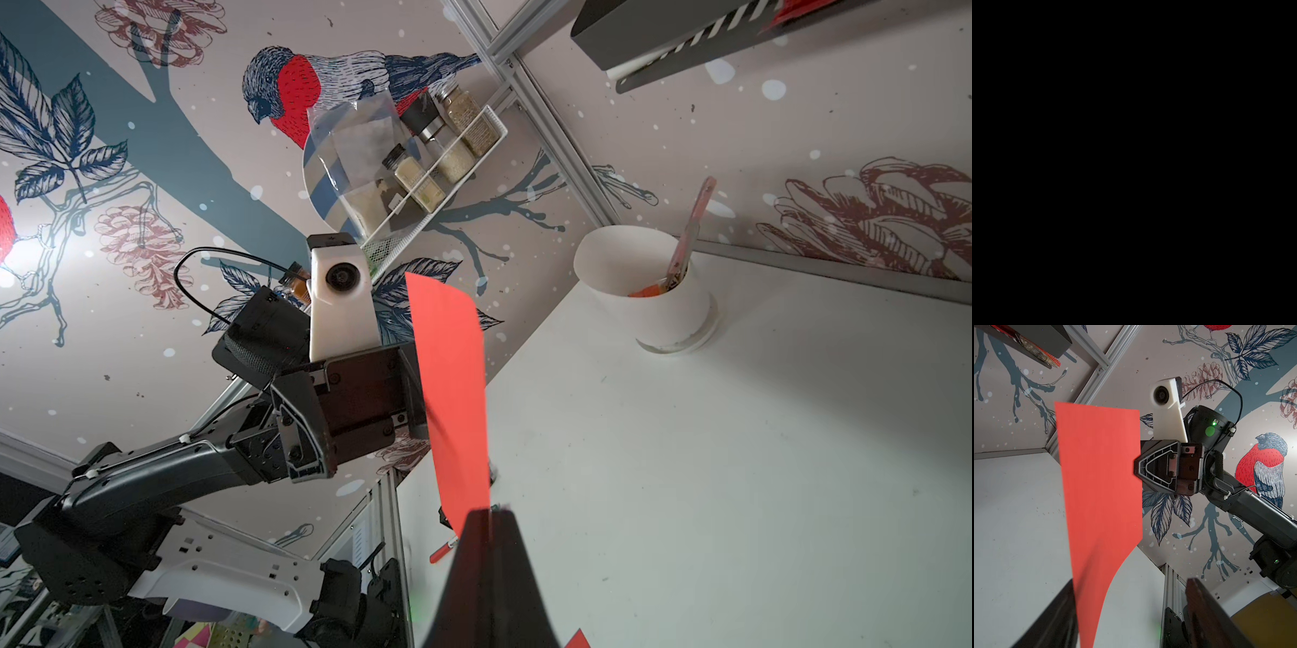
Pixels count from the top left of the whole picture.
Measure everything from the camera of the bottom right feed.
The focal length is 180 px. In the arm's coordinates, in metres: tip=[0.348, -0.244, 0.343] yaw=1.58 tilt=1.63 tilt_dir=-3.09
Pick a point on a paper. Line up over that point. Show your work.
Paper: pixel (1101, 479)
Spot straight below the gripper: (1097, 620)
Gap right in the image ≈ -0.043 m, after correcting for the viewing angle (in raw pixels, the point is right of the landing spot)
Gap up in the image ≈ 0.039 m
Image right, in the arm's axes = (cos(yaw), sin(yaw)) = (cos(1.58), sin(1.58)) = (-0.009, 1.000)
Image up, in the arm's axes = (-sin(yaw), cos(yaw)) = (-1.000, -0.009)
Move = gap right · image right + gap up · image up = -0.043 · (-0.009, 1.000) + 0.039 · (-1.000, -0.009) = (-0.039, -0.043) m
Target = tip + move = (0.348, -0.244) + (-0.039, -0.043) = (0.309, -0.287) m
Distance to move = √((-0.039)² + (-0.043)²) = 0.058 m
Already lined up (within 0.02 m)? 0.058 ≥ 0.02, so no
